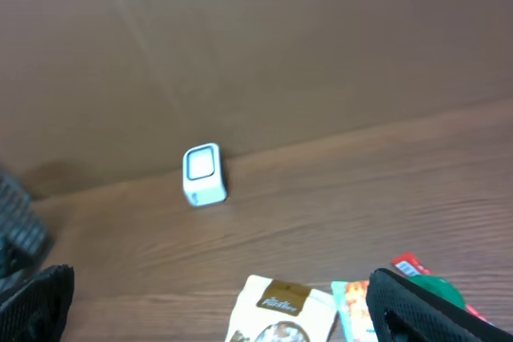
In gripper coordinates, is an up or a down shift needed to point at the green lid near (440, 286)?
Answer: Down
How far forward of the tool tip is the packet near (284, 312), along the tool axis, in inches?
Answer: 9.9 inches
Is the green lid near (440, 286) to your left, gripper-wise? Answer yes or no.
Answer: No
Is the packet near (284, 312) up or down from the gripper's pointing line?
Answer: Down
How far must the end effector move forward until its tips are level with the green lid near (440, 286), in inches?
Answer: 7.6 inches
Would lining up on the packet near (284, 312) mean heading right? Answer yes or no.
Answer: Yes
